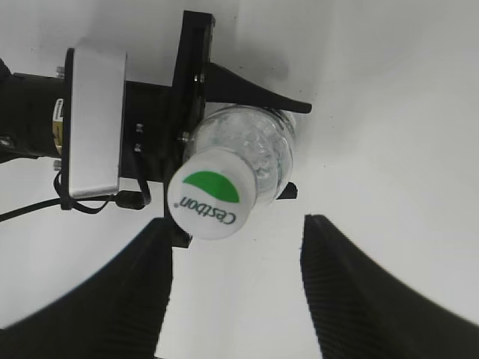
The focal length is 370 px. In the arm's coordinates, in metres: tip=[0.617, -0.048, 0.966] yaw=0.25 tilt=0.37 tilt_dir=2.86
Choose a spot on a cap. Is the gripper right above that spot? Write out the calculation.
Cap: at (211, 193)
Spot straight below the gripper: (268, 200)
Gap right in the image: about -0.009 m
Gap up in the image: about 0.016 m
Image right, in the arm's axes = (cos(yaw), sin(yaw)) = (cos(0.25), sin(0.25)) = (0.969, 0.247)
Image up, in the arm's axes = (-sin(yaw), cos(yaw)) = (-0.247, 0.969)
Move = gap right * image right + gap up * image up = -0.009 * (0.969, 0.247) + 0.016 * (-0.247, 0.969) = (-0.013, 0.013) m
Target = tip + move = (0.617, -0.048) + (-0.013, 0.013) = (0.604, -0.035) m
Distance to move = sqrt((-0.013)^2 + 0.013^2) = 0.018 m
Lined up (within 0.02 m)? 0.018 < 0.02, so yes
